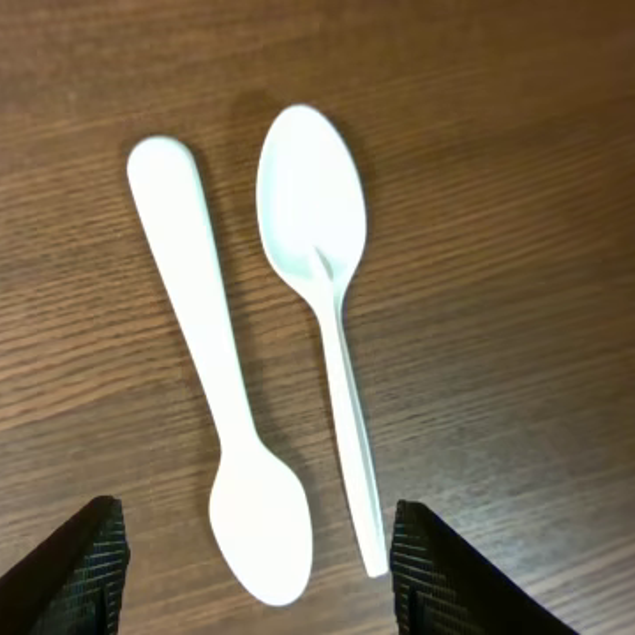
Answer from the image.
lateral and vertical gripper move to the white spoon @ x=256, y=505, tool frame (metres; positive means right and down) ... -0.001, 0.069
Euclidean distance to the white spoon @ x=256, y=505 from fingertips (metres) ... 0.105
